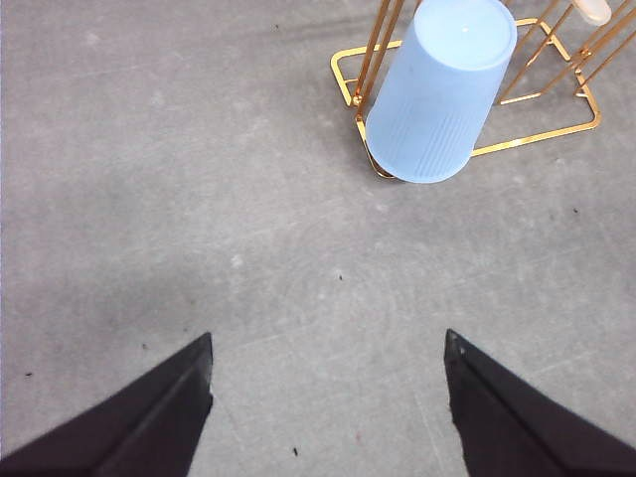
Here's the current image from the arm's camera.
Which one is less deep in the scene, the spot at pixel (29, 459) or the spot at pixel (441, 63)? Answer: spot at pixel (29, 459)
Looking from the camera, how much further away is the spot at pixel (548, 49) than the spot at pixel (260, 325)? (Unit: millimetres) Answer: 131
How far into the scene is the spot at pixel (450, 230), counting from the camera? (Unit: millimetres) Answer: 376
